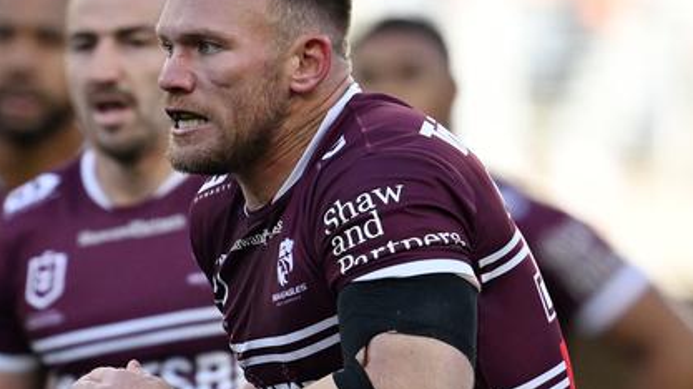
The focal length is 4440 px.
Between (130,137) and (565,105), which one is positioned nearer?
(130,137)

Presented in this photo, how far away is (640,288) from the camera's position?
14.5m

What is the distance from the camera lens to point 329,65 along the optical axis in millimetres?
8478

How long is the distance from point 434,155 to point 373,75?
7.13 meters

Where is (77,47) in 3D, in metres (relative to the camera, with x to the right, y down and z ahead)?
(-0.72, -0.39, 11.86)

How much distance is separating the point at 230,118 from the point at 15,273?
3.23 m

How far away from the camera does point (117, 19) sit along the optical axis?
11.7 metres

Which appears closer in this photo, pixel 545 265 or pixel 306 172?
pixel 306 172

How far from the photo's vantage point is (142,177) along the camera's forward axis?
11.6 metres

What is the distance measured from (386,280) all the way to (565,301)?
6.70 meters

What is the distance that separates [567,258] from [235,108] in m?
5.73

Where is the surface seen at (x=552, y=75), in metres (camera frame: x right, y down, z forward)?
(1.35, -0.78, 29.12)

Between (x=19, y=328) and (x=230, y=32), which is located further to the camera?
(x=19, y=328)

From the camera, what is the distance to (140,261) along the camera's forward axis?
1133 cm

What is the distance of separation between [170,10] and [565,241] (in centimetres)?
553

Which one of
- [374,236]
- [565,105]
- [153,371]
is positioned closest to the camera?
[374,236]

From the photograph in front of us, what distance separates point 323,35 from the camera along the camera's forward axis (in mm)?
8455

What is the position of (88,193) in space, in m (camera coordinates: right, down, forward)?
(-0.68, 0.00, 11.67)

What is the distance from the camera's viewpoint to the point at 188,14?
8.34 m

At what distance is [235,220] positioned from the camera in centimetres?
883

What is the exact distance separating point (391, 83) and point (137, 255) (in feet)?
11.6

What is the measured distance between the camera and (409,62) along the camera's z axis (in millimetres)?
14934

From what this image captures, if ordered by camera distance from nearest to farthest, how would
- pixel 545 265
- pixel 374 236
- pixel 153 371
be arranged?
pixel 374 236 → pixel 153 371 → pixel 545 265
